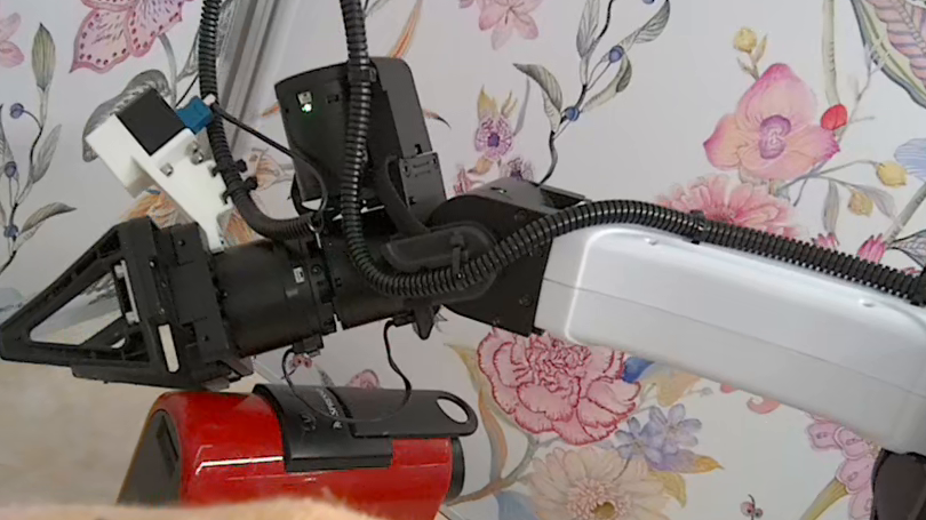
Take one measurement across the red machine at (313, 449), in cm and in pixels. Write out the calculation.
Physical size ~ 19.4 cm
Edges: (142, 434), (463, 464)
Size in pixels = sqrt((463 - 142)**2 + (464 - 434)**2) = 322 px
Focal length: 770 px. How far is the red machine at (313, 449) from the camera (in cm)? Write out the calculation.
Distance from the camera = focal length * physical size / size in pixels = 770 * 19.4 / 322 = 46.4 cm
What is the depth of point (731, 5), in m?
0.612
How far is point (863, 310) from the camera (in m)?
0.327
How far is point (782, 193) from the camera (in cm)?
63.7
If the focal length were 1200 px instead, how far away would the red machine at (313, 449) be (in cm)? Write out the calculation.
Distance from the camera = focal length * physical size / size in pixels = 1200 * 19.4 / 322 = 72.3 cm
